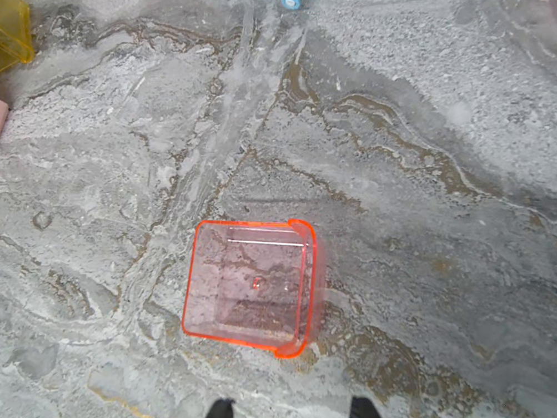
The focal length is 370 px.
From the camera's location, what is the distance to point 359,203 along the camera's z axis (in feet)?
0.638

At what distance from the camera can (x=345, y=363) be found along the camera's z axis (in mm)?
179

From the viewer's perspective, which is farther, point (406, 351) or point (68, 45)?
point (68, 45)

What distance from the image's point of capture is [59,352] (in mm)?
219

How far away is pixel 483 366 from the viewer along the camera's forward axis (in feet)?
0.537

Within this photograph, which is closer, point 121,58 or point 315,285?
point 315,285

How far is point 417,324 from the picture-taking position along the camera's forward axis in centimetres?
17.4

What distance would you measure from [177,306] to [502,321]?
16.2 centimetres

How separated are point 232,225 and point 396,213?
8.4cm

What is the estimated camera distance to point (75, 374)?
0.213m

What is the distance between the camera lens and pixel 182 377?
0.198 meters

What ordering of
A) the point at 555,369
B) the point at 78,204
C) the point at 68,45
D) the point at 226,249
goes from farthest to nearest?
the point at 68,45, the point at 78,204, the point at 226,249, the point at 555,369

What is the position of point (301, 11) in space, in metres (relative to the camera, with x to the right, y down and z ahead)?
(0.015, -0.113, 0.230)

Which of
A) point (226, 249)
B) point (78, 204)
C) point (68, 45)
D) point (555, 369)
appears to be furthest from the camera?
point (68, 45)

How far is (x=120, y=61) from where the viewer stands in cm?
25.7

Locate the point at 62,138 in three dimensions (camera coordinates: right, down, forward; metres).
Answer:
(-0.142, -0.044, 0.254)

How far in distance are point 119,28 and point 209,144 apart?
11.4cm

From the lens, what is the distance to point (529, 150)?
0.584ft

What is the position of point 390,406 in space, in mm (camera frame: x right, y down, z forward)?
(52, 85, 170)

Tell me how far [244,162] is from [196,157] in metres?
0.031

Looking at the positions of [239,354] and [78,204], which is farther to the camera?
[78,204]

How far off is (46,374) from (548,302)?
0.863 ft

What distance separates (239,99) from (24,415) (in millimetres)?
207
